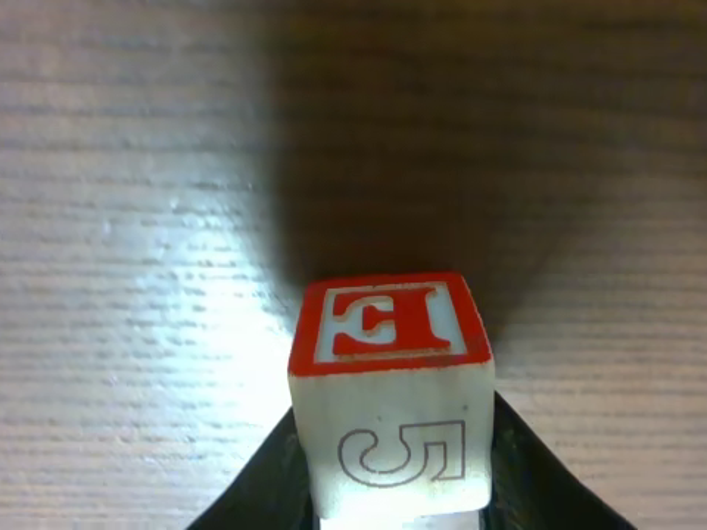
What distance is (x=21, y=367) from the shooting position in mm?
105

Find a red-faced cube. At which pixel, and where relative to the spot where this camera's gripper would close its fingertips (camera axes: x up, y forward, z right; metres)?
(391, 331), offset (0.024, -0.017, 0.000)

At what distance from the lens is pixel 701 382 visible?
0.103 meters

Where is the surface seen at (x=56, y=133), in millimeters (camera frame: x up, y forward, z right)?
(23, 84, -50)

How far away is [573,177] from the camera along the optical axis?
8.5 cm

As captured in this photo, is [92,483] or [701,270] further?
[92,483]

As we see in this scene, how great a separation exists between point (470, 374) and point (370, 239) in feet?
0.109

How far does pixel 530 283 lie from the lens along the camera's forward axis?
0.308ft

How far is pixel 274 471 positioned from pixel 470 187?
57 millimetres

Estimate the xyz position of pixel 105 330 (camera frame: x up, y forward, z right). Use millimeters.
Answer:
(-13, 101, -50)

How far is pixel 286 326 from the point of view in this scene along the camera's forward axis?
99mm

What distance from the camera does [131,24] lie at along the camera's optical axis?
0.077m

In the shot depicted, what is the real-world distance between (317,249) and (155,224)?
30mm

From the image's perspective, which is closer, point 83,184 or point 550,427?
point 83,184

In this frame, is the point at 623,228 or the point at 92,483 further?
the point at 92,483

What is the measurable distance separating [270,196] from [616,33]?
6.5 centimetres

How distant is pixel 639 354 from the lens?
0.329 feet

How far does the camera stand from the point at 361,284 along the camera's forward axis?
9.1 cm
